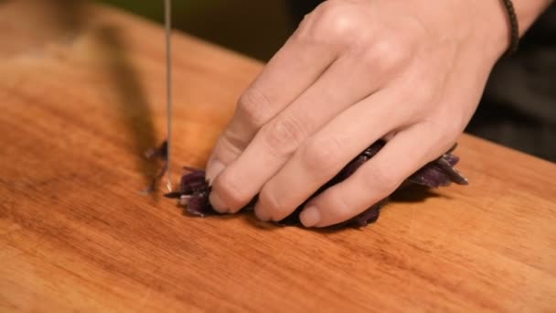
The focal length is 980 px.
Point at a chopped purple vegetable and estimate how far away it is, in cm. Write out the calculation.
Pixel: (422, 176)
Edge pixels: (165, 195), (464, 178)
Size in pixels = sqrt((464 - 165)^2 + (195 - 178)^2) = 299 px
Physical size: about 13.0 cm
Depth = focal length * physical size / size in pixels = 980 * 13.0 / 299 = 42.6 cm
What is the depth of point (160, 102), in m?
0.518
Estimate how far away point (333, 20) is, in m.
0.402
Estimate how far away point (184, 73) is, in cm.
54.3
